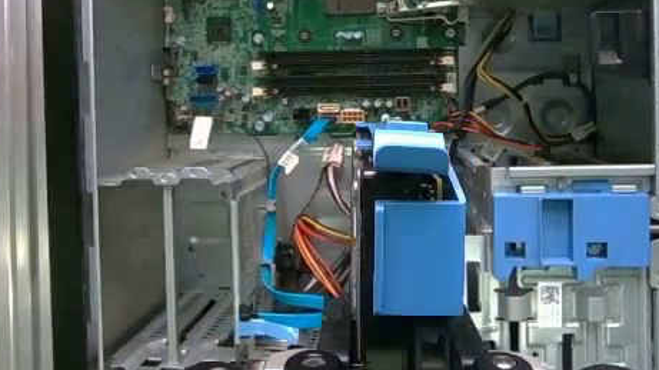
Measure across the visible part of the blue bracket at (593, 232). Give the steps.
True size ≈ 8.1 cm
Edges: (493, 234), (649, 231)
Size in pixels = √((649 − 493)² + (234 − 231)²) = 156 px
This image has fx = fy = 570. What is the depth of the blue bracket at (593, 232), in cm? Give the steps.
Depth = focal length × true size ÷ size in pixels = 570 × 8.1 ÷ 156 = 29.6 cm
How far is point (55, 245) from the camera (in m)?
0.318
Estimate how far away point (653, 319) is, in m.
0.301
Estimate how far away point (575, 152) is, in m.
0.442
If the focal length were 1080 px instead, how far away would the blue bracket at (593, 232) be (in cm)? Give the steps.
Depth = focal length × true size ÷ size in pixels = 1080 × 8.1 ÷ 156 = 56.1 cm
